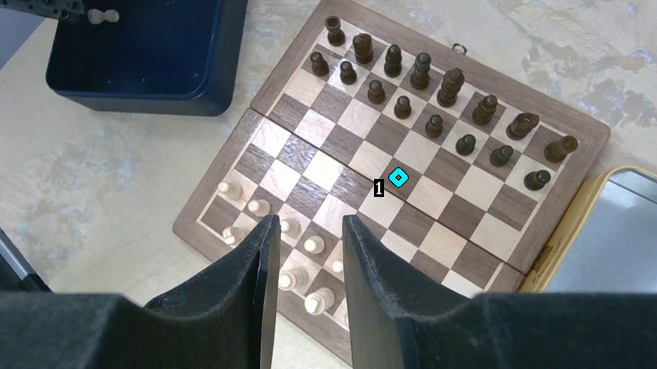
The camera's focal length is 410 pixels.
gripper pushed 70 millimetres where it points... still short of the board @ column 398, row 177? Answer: Yes
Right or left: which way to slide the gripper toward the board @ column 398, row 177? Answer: right
